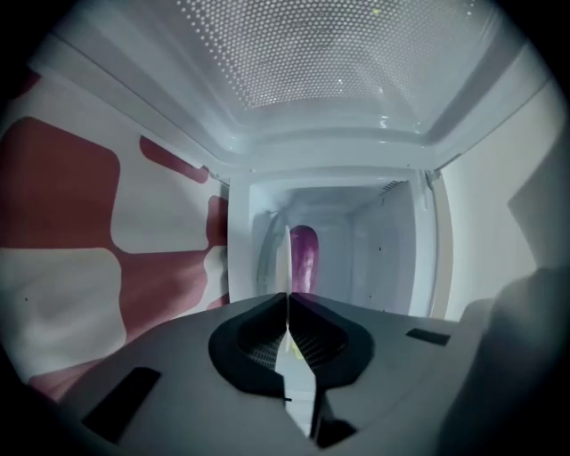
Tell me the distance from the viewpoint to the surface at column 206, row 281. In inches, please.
4.9 in
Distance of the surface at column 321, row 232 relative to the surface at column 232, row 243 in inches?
10.6 in
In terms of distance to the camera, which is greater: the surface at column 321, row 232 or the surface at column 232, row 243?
The surface at column 321, row 232
